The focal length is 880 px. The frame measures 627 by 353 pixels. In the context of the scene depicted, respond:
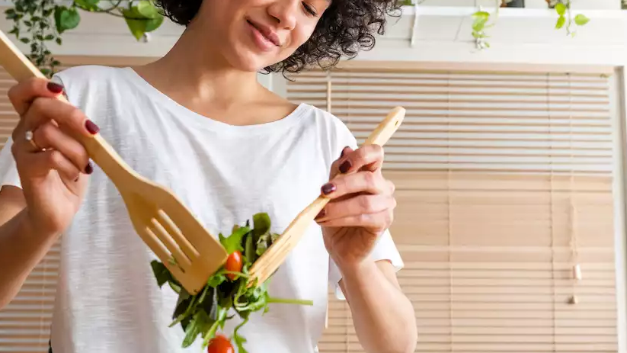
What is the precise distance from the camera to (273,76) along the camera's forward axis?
265 cm

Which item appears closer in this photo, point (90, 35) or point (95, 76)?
point (95, 76)

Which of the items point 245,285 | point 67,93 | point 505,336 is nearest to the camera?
point 245,285

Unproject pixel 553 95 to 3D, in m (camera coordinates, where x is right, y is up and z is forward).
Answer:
(0.71, 0.24, 2.58)

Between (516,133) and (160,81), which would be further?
(516,133)

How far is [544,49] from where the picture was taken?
2603mm

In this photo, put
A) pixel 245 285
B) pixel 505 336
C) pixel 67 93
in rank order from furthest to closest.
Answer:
pixel 505 336
pixel 67 93
pixel 245 285

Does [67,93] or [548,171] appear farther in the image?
[548,171]

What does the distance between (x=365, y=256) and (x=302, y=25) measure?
258 mm

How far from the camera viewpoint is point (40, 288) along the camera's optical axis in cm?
251

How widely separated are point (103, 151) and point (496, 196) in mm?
2008

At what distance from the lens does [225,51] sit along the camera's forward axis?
3.07 feet

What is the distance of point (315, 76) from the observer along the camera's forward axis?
102 inches

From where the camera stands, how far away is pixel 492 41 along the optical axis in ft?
8.54

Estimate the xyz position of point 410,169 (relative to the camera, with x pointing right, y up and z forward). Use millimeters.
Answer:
(281, 20, 2550)

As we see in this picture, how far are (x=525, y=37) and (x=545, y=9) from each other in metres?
0.18

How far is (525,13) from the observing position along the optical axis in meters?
2.36

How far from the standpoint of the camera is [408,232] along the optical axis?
99.7 inches

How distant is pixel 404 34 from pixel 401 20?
9 centimetres

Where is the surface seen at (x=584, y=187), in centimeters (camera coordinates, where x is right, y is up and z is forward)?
(79, -3, 254)

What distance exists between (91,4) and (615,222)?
1.58 m

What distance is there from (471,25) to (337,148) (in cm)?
160

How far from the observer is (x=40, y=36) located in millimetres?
2339
